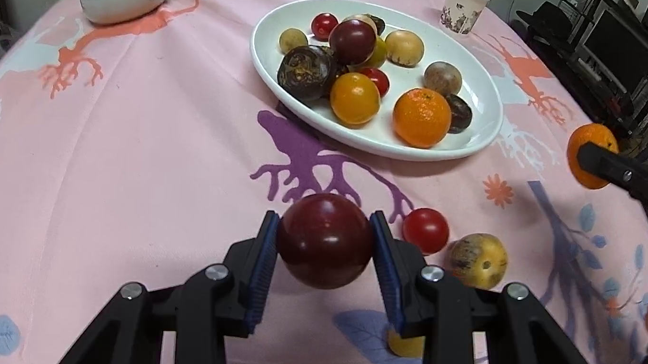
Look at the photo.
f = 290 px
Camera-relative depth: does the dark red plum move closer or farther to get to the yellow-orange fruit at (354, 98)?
farther
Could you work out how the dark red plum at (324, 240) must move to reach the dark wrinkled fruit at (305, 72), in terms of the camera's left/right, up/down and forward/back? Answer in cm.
left 1.3, up 8.5, forward 11.1
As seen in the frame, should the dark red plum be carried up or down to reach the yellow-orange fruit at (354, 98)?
up
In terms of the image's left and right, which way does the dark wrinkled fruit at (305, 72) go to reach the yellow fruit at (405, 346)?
right
